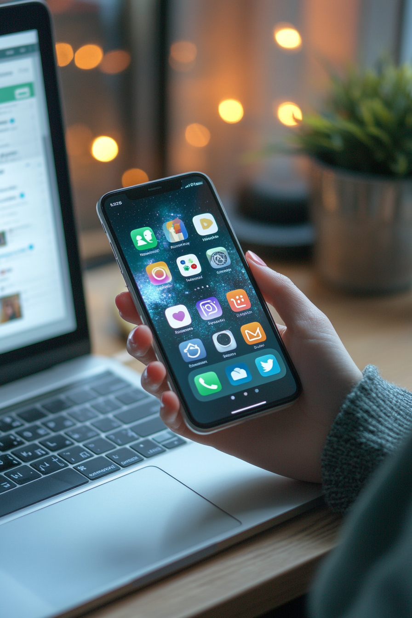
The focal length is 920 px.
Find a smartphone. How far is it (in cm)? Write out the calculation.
Position in the image: (199, 300)
Opposite edges: (143, 185), (254, 415)
Apparent size = sqrt((254 - 143)**2 + (415 - 185)**2) = 255 px
Physical size ~ 14.4 cm
Distance = focal length * physical size / apparent size = 920 * 14.4 / 255 = 52.0 cm
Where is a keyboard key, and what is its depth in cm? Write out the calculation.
Position in the image: (97, 468)
Opposite edges: (76, 469), (118, 466)
Apparent size = sqrt((118 - 76)**2 + (469 - 466)**2) = 42 px
Physical size ~ 2.4 cm
Distance = focal length * physical size / apparent size = 920 * 2.4 / 42 = 52.6 cm
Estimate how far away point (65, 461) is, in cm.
52.5
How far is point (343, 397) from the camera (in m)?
0.497
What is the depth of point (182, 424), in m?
0.501
